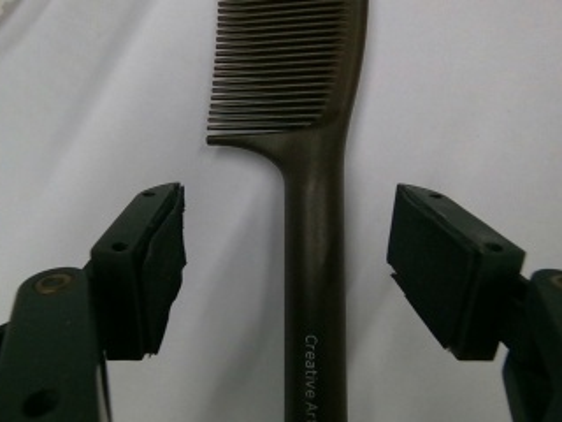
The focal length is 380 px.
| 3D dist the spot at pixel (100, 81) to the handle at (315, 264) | 100 mm. |
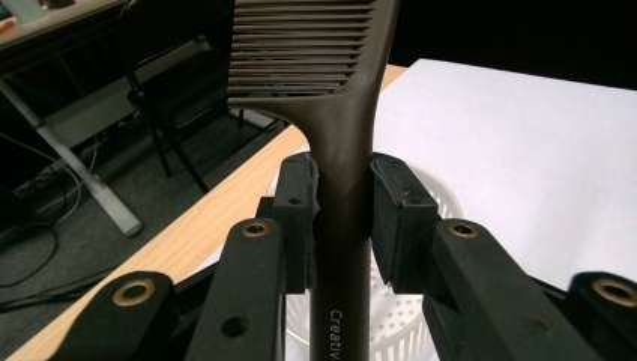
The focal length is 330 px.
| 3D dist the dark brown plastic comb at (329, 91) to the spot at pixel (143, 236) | 1351 mm. |
